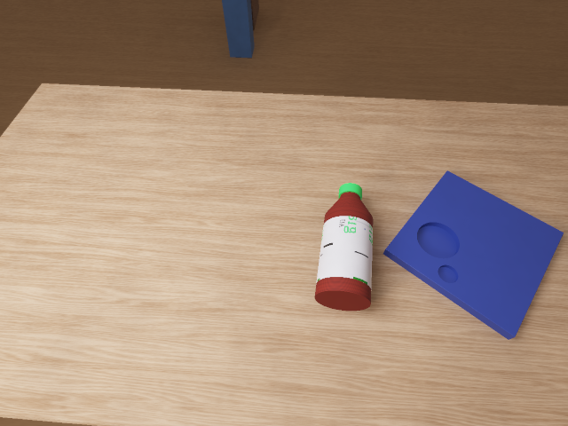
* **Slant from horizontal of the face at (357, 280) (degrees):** 21 degrees
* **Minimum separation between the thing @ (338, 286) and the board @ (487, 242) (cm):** 2cm
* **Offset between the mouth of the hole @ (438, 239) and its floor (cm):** 1cm
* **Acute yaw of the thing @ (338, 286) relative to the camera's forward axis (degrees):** 10 degrees
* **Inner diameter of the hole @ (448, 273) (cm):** 2cm
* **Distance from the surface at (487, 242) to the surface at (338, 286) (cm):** 22cm
